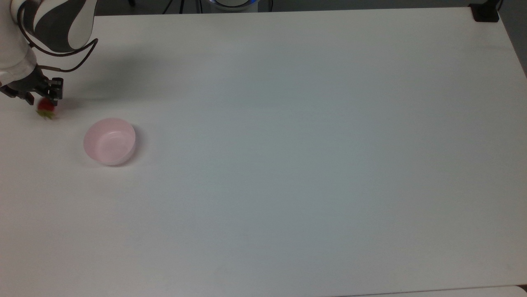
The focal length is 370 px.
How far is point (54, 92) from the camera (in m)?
0.865
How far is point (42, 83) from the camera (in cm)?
80.4
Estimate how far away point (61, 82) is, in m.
0.829
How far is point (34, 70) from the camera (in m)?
0.762
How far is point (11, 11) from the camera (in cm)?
64.1
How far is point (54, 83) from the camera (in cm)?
82.2
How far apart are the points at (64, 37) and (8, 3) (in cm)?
10.4
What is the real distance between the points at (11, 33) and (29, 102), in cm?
28.6
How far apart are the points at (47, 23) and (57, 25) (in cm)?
1.8
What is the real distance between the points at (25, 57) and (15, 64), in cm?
2.3
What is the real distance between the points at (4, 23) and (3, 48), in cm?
4.6
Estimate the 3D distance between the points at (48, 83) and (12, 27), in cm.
19.0
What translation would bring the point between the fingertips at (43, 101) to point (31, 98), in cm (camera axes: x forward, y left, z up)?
-1.3, 2.2, 0.5
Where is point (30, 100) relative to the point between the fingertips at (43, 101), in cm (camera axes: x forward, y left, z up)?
-2.0, 2.1, -0.1
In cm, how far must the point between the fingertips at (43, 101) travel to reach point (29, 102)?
3.2
